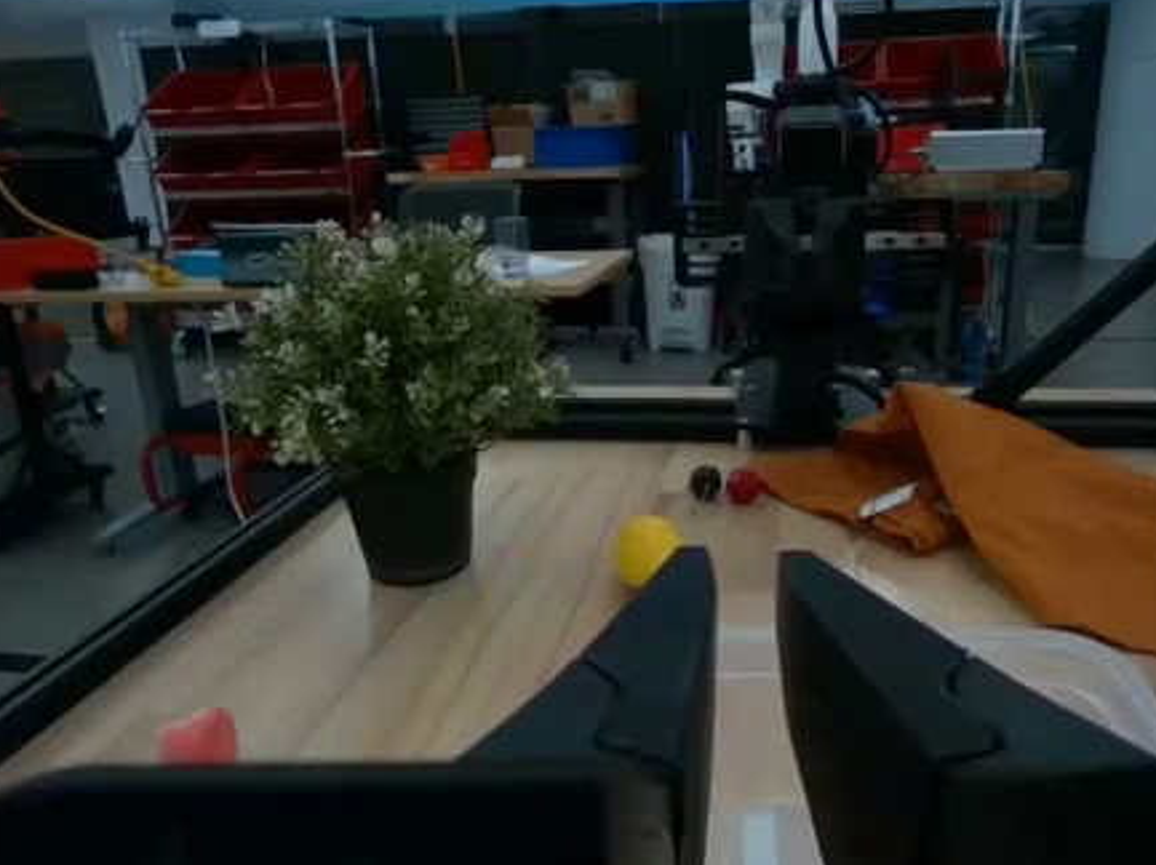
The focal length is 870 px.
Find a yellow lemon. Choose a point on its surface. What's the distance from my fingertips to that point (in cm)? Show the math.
Where the fingertips would meet: at (748, 599), depth ~ 11.0 cm
Yellow lemon: at (642, 537), depth ~ 51.7 cm
Forward = object depth - fingertip depth = 51.7 - 11.0 = 40.7 cm
Right of the fingertips ~ -2.6 cm
Down from the fingertips ~ 3.4 cm
Total distance = sqrt(forward**2 + right**2 + down**2) = sqrt(40.7**2 + (-2.6)**2 + 3.4**2) = 40.9 cm
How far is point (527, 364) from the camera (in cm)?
49.7
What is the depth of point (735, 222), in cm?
61.0
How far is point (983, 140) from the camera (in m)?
2.40
